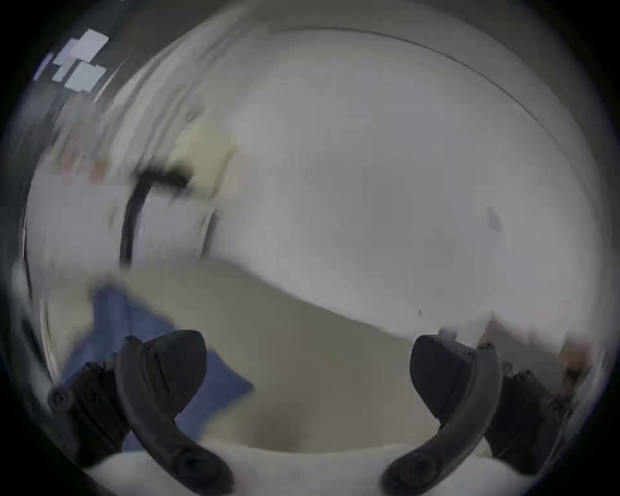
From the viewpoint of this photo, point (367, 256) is 106.3 cm away.
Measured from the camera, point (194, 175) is 100.5 cm away.
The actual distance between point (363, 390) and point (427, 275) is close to 81.8 cm.
